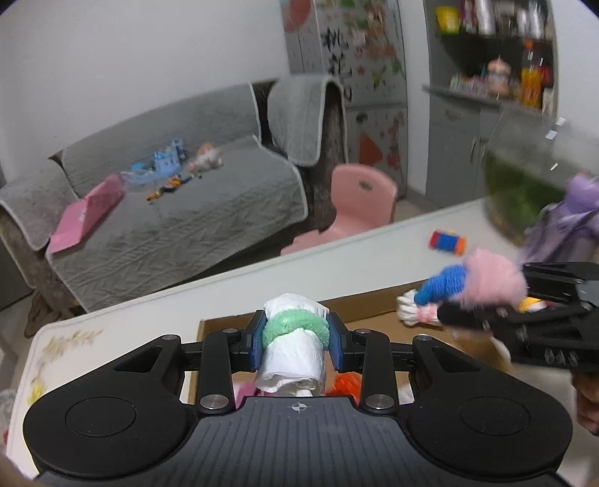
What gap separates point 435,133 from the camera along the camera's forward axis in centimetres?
116.9

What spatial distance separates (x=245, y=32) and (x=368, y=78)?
762 mm

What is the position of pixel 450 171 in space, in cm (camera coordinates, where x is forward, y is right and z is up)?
(116.3, 72.8, 40.4)

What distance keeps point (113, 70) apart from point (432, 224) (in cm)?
167.5

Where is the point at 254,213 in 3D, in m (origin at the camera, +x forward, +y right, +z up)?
(1.073, -0.171, 0.163)

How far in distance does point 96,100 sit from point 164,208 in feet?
3.029

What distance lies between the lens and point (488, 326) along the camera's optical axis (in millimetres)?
154

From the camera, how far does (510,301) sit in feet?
0.497

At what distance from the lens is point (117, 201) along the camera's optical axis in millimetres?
1030

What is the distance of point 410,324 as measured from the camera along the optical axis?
13.09 inches

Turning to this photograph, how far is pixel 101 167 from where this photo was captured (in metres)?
1.180

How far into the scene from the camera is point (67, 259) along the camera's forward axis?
2.801ft

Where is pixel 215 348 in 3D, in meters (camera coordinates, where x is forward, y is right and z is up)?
(0.087, -0.027, -0.031)

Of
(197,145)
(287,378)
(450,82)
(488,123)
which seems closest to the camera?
(287,378)

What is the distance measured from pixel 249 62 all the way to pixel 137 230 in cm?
112.3

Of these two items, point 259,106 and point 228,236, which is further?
point 259,106

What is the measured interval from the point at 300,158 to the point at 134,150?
910mm

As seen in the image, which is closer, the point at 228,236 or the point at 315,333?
the point at 315,333

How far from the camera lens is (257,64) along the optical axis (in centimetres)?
132.7

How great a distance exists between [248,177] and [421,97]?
952 millimetres

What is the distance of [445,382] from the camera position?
6.3 cm

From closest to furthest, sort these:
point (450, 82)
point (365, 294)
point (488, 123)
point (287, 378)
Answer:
point (287, 378), point (365, 294), point (488, 123), point (450, 82)

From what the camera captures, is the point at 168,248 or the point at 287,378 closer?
the point at 287,378
